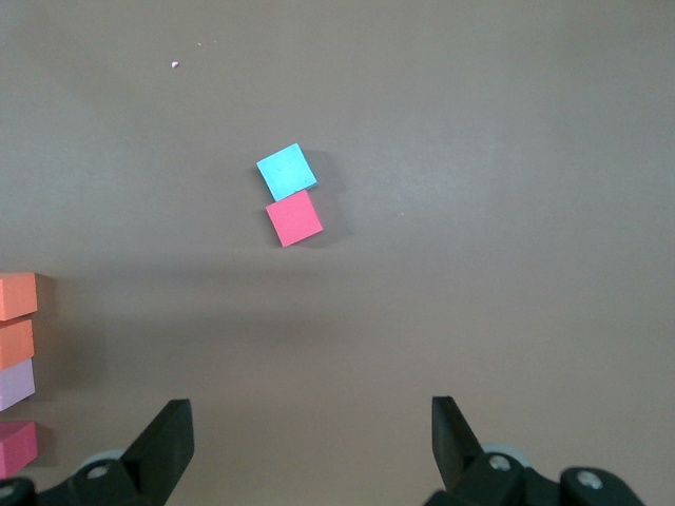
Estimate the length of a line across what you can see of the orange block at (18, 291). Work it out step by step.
Real span ~ 6.3 cm
Edges: (18, 273), (18, 316)
Span in pixels = 316 - 273 = 43 px
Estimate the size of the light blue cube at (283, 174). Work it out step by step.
Real span ~ 6.0 cm
Edges: (267, 183), (307, 162)
Span in pixels = sqrt((307 - 267)**2 + (183 - 162)**2) = 45 px
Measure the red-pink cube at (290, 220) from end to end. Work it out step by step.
Real span ~ 5.8 cm
Edges: (274, 227), (314, 210)
Span in pixels = sqrt((314 - 274)**2 + (227 - 210)**2) = 43 px
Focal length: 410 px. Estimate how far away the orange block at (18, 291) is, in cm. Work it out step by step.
Depth = focal length * real span / span in pixels = 410 * 6.3 / 43 = 60.1 cm
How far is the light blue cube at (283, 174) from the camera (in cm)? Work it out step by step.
Depth = focal length * real span / span in pixels = 410 * 6.0 / 45 = 54.7 cm
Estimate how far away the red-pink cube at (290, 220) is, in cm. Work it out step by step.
Depth = focal length * real span / span in pixels = 410 * 5.8 / 43 = 55.3 cm
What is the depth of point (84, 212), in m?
0.610
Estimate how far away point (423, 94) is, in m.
0.585
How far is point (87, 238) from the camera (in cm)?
61.4
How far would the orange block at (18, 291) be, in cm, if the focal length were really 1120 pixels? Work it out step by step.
Depth = focal length * real span / span in pixels = 1120 * 6.3 / 43 = 164.1 cm
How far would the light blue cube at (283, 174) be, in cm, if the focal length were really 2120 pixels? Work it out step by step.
Depth = focal length * real span / span in pixels = 2120 * 6.0 / 45 = 282.7 cm
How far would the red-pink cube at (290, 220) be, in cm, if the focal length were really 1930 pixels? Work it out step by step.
Depth = focal length * real span / span in pixels = 1930 * 5.8 / 43 = 260.3 cm
